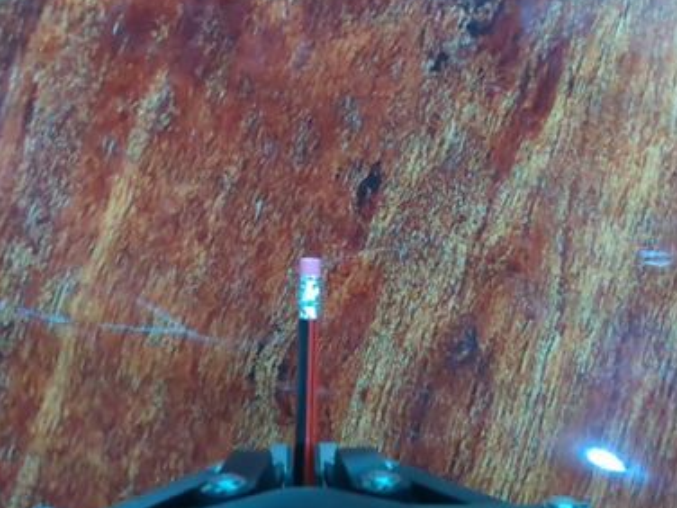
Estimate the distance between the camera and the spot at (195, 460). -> 31 centimeters
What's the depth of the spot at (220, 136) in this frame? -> 31 centimeters
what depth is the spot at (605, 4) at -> 32 centimeters
